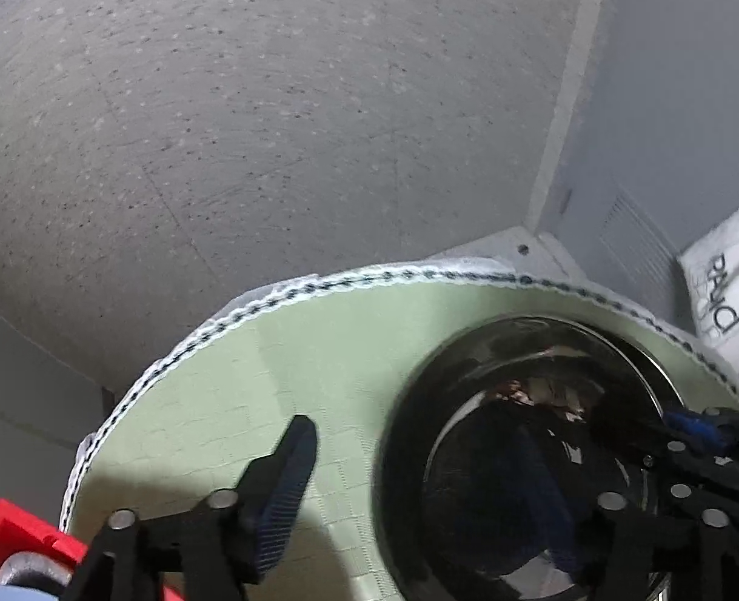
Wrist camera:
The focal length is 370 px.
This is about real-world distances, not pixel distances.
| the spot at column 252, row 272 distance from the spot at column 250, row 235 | 14.8 centimeters |
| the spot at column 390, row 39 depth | 66.2 centimeters |
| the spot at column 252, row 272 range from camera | 107.3 centimeters |
